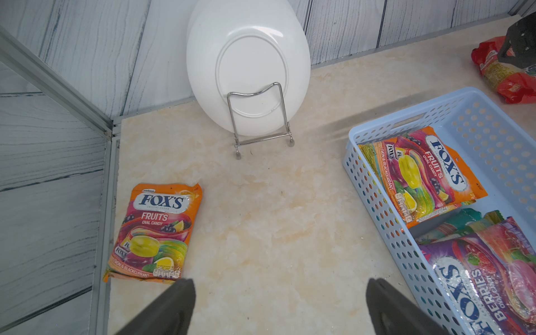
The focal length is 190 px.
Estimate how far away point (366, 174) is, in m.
0.292
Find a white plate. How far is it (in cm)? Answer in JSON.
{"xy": [246, 48], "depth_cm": 26.6}
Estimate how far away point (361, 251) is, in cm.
30.8
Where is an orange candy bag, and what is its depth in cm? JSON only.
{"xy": [149, 250], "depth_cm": 29.9}
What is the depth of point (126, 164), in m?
0.392
